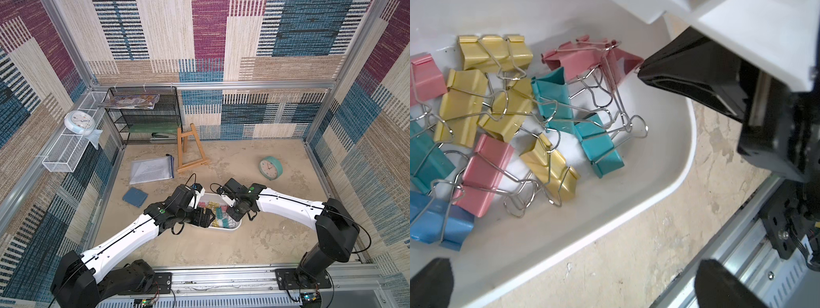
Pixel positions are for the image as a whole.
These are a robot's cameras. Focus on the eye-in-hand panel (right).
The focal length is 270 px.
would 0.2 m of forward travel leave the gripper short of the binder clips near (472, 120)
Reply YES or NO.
NO
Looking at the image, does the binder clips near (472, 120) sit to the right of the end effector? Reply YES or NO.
NO
